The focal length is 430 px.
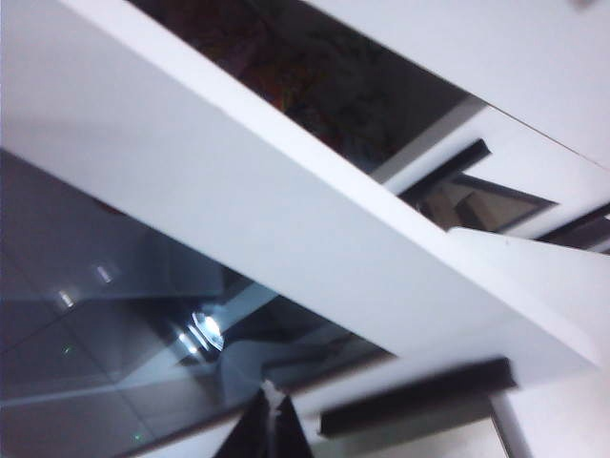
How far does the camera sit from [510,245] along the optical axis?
511 millimetres

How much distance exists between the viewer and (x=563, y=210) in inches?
23.71

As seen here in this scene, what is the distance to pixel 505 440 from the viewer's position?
0.35 metres

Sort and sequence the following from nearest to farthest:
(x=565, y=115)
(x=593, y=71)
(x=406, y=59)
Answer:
(x=406, y=59) < (x=593, y=71) < (x=565, y=115)

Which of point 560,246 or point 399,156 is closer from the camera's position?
point 399,156

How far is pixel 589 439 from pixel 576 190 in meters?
0.29

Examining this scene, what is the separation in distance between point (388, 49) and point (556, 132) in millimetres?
226

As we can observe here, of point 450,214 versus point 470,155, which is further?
point 450,214

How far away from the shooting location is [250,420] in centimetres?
8.5

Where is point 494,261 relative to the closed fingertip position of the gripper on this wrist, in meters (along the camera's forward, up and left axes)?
(0.365, 0.004, -0.201)

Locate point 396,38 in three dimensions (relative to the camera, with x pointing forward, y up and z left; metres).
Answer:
(0.235, 0.104, -0.045)

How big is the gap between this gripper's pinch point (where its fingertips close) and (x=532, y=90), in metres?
0.31

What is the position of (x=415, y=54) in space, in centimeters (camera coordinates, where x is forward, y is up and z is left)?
(25.2, 10.1, -5.9)

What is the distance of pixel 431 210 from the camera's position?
46.9 cm

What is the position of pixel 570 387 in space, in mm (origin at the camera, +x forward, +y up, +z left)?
(429, -156, -254)

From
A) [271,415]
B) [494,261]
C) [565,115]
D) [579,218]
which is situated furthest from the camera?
[579,218]

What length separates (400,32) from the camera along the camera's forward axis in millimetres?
232

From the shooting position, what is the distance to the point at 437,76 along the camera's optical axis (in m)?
0.28

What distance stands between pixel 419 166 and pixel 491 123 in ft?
0.21

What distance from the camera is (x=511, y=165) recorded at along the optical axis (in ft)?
1.40

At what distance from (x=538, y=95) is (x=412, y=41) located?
0.14 meters

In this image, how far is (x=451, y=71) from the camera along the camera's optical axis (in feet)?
0.89

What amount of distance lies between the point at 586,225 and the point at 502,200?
23.5 cm

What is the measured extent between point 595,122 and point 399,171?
184 mm

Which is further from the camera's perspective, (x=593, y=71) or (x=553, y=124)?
(x=553, y=124)
